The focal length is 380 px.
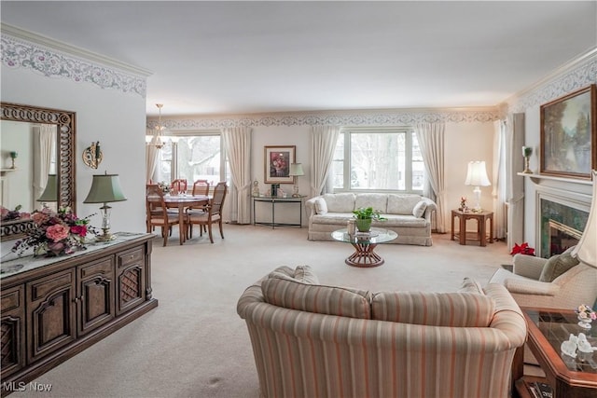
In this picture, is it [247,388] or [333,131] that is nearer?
[247,388]

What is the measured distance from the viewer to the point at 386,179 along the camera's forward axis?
7.85 meters

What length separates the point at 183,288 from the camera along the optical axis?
4.14 metres

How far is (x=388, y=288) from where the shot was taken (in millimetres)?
4133

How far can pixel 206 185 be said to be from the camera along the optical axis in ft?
28.0

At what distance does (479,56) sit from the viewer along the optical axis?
3.89m

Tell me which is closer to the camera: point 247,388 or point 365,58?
point 247,388

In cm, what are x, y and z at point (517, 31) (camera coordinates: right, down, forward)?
(184, -141, 315)

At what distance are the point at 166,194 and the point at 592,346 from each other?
22.3 ft

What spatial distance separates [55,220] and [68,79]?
1.46 meters

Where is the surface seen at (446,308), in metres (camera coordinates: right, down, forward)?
(0.60, 0.44, 1.52)

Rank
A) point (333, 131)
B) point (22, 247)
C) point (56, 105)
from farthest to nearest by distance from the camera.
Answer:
point (333, 131) > point (56, 105) > point (22, 247)

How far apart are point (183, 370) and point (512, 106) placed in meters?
6.35

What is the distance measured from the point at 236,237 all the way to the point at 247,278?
2.55 meters

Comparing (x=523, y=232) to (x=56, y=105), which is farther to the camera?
(x=523, y=232)

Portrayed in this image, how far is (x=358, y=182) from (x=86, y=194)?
5.48 metres

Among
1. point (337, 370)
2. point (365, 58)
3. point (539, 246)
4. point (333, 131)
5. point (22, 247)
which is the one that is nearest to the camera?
point (337, 370)

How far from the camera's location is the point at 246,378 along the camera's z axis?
7.82ft

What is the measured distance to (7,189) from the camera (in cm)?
283

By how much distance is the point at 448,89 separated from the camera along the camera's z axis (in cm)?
562

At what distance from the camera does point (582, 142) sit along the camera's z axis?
391 centimetres

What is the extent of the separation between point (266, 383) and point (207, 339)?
125cm

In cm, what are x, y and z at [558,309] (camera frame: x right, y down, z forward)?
(155, 66, 225)
